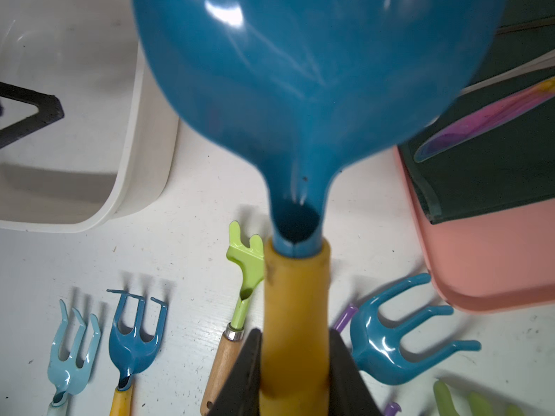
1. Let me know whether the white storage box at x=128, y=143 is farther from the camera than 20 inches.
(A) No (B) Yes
(A) No
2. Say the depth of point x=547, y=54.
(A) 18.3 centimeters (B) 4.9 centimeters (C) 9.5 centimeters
(A) 18.3 centimeters
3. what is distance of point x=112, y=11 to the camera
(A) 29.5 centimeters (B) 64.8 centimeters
(A) 29.5 centimeters
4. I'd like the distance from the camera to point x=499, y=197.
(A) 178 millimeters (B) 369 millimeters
(A) 178 millimeters
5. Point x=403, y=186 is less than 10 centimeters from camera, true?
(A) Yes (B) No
(B) No
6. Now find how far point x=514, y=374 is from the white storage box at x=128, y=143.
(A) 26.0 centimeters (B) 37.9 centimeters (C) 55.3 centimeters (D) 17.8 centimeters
(B) 37.9 centimeters
